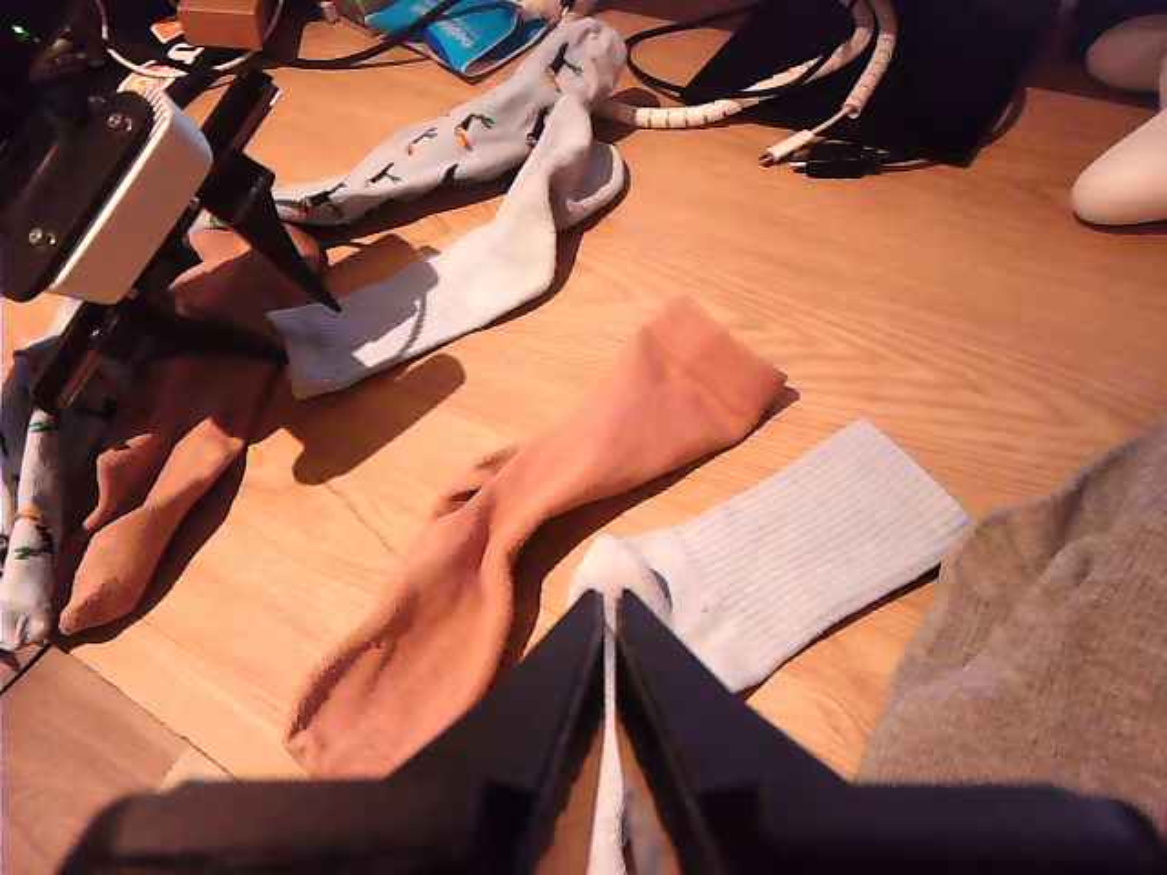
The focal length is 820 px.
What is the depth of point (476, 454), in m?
0.382
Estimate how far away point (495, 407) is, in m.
0.399
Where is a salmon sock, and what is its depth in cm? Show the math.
Position in the image: (686, 392)
Edges: (297, 760), (728, 335)
Span in pixels = √((728 − 297)² + (760 − 335)²) = 605 px
Physical span ≈ 24.1 cm
Distance = focal length × physical span / span in pixels = 820 × 24.1 / 605 = 32.7 cm
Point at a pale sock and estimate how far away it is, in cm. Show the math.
Position in the image: (487, 135)
Edges: (317, 223), (622, 47)
Span in pixels = √((622 − 317)² + (223 − 47)²) = 352 px
Physical span ≈ 20.1 cm
Distance = focal length × physical span / span in pixels = 820 × 20.1 / 352 = 46.8 cm
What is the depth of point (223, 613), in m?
0.351
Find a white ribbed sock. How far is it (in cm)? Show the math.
Position in the image: (451, 292)
Edges: (292, 387), (614, 148)
Span in pixels = √((614 − 292)² + (387 − 148)²) = 401 px
Physical span ≈ 23.0 cm
Distance = focal length × physical span / span in pixels = 820 × 23.0 / 401 = 47.0 cm
